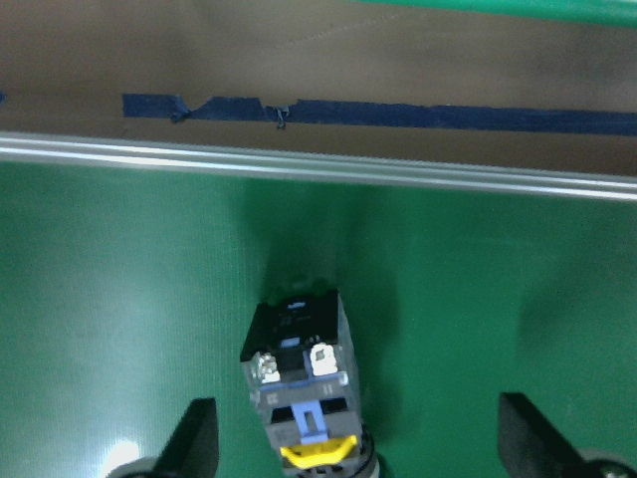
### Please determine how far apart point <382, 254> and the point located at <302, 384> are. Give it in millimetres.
48

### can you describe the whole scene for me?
the camera looks down at a shiny green surface with a small boxy, multicoloured object near the bottom middle. dark gripper tips poke in from the lower left and lower right. across the top there's a silvery metal edge, a brownish area with a strip of dark blue tape, and a bit of bright green at the very top.

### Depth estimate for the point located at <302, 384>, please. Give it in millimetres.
140

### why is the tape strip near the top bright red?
it's not red, it's dark blue

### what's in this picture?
a small blocky object with black, grey, blue and yellow parts sits on a green surface between two dark gripper fingertips.

